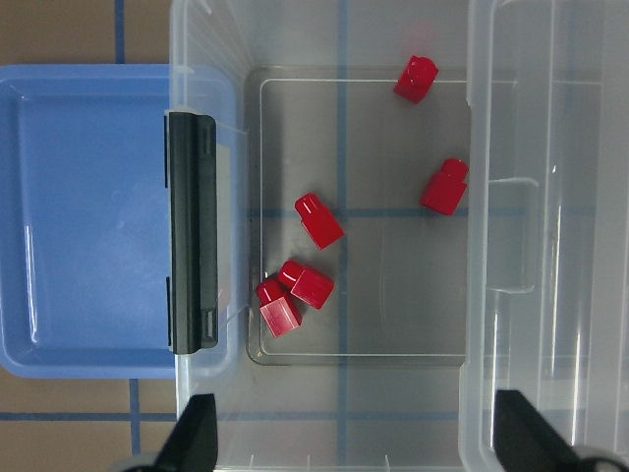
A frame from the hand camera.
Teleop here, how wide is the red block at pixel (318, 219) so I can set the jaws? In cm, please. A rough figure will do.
3 cm
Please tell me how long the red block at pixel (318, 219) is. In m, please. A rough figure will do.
0.06 m
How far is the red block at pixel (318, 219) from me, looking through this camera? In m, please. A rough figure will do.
0.47 m
